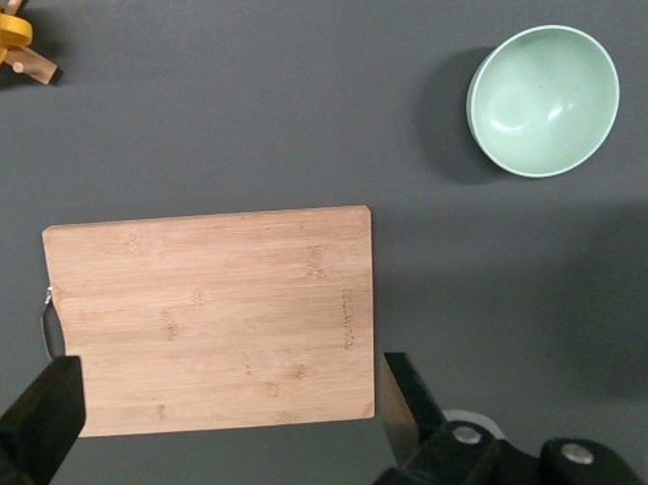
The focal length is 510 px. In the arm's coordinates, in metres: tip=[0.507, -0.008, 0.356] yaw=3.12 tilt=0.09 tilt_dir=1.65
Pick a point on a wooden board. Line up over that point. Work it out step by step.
Wooden board: pixel (209, 320)
Where the gripper would land: (253, 194)
Error right in the image ≈ -0.049 m
Error up in the image ≈ -0.131 m
Image right, in the arm's axes = (cos(yaw), sin(yaw)) = (cos(3.12), sin(3.12)) = (-1.000, 0.022)
Image up, in the arm's axes = (-sin(yaw), cos(yaw)) = (-0.022, -1.000)
Move = error right · image right + error up · image up = -0.049 · (-1.000, 0.022) + (-0.131) · (-0.022, -1.000) = (0.052, 0.130) m
New position = tip + move = (0.507, -0.008) + (0.052, 0.130) = (0.559, 0.122) m
Distance to move = √(0.052² + 0.130²) = 0.140 m
Lined up to begin with (within 0.02 m)? 0.140 ≥ 0.02, so no
